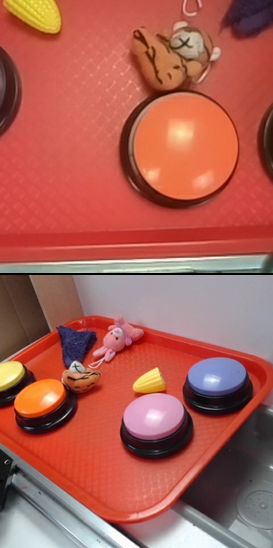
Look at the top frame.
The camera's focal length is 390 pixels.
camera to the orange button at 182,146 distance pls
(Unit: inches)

10.3 inches

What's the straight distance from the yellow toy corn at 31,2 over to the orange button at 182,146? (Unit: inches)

5.9 inches

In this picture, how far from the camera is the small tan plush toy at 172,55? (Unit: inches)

10.8 inches

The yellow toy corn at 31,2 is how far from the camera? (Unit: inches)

11.1 inches

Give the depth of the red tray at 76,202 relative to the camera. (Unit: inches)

11.0 inches

